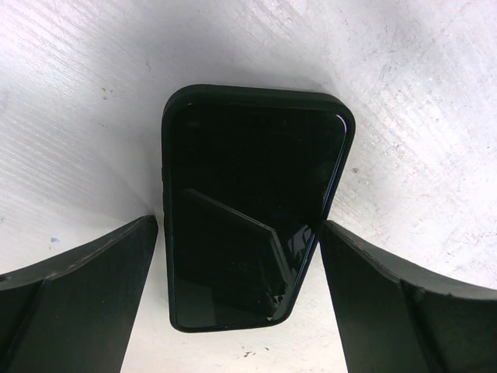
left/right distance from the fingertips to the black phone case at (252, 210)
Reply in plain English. About 0.8 centimetres to the right, I think.
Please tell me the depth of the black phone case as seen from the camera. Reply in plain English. Approximately 13.9 centimetres.
